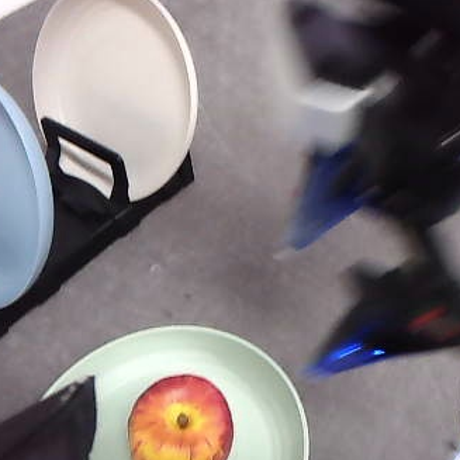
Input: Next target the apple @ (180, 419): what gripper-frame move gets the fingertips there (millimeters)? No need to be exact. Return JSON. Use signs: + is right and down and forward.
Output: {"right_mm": -68, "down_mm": 169, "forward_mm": 249}
